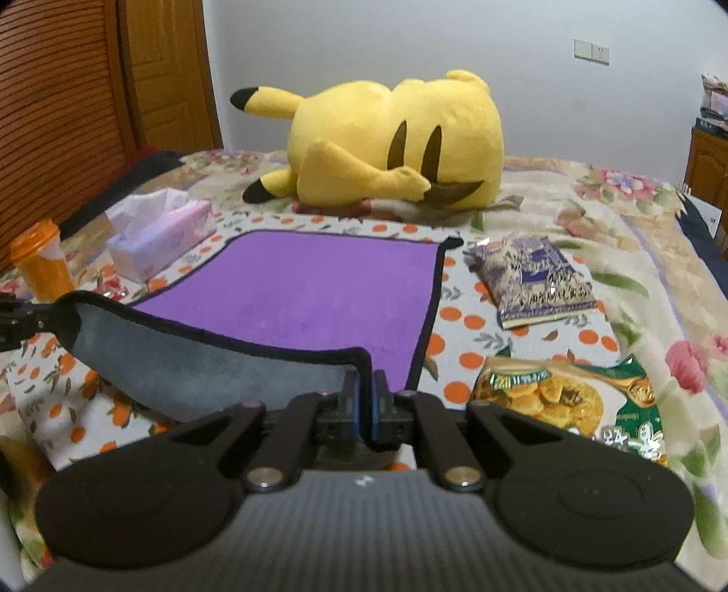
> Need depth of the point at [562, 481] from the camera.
0.049 m
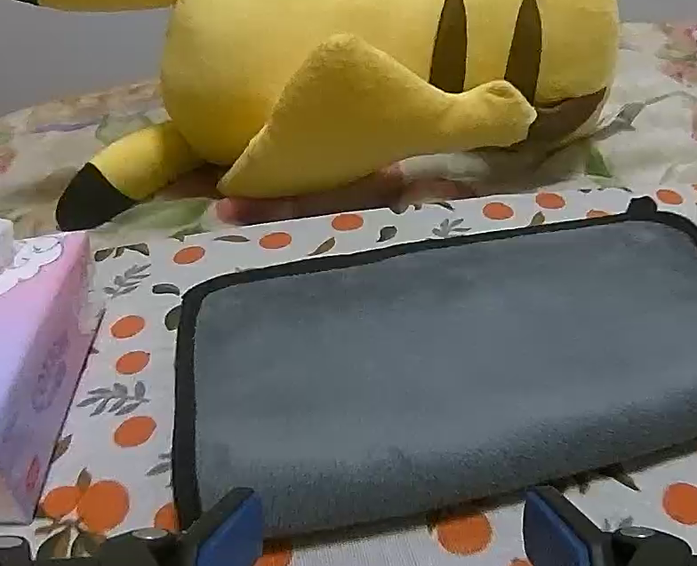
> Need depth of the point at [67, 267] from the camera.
0.318 m
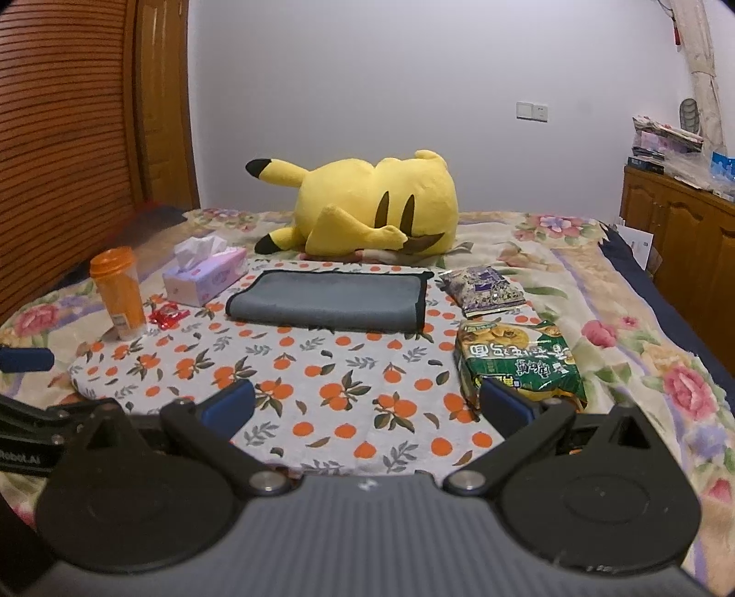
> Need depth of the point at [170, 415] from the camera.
0.076 m
